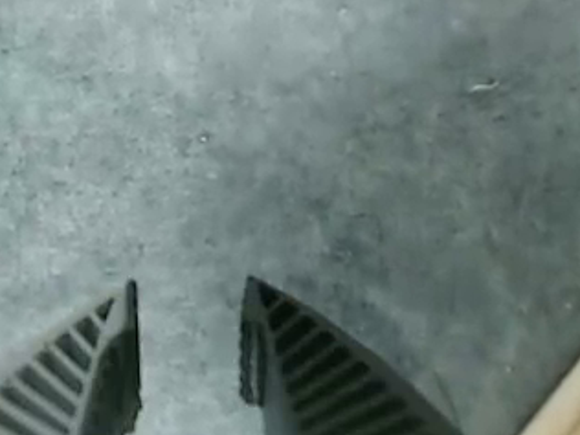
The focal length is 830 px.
How far does the camera sit from the spot at column 423, row 345 (inches)? Roughly is fine.
6 inches

Is the spot at column 57, row 395 farther from the camera than the spot at column 250, row 232? Answer yes or no.
no

Which is the closer of the two, the spot at column 513, row 267 or the spot at column 426, row 419?
the spot at column 426, row 419

Please report the distance between the lens and the spot at column 232, row 0. (in inches) Roughly is fine.
7 inches

What distance is the spot at column 344, row 243 from the camera at (inches)? Roughly is fine.
6 inches

Taking depth into account, what's the distance between the spot at column 513, row 267 and the spot at column 423, row 345 (inches)? Roughly is fine.
1 inch

What distance separates the spot at column 426, row 419 from the spot at column 250, row 232 (inches)? Roughly is fine.
3 inches

